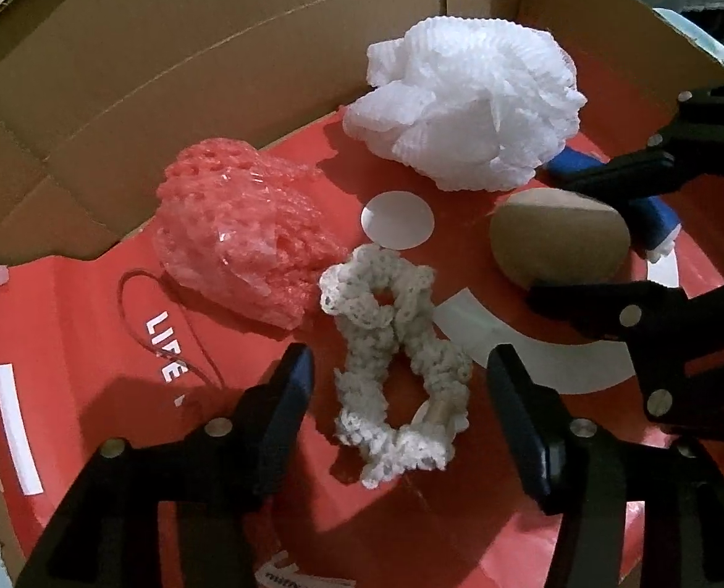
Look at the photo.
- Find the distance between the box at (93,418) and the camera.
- 12.9 cm
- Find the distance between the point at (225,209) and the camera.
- 10.9 cm
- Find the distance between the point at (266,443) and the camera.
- 8.0 cm
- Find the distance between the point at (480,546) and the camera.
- 11.0 cm
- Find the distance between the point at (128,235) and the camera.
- 17.8 cm
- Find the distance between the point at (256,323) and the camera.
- 15.0 cm
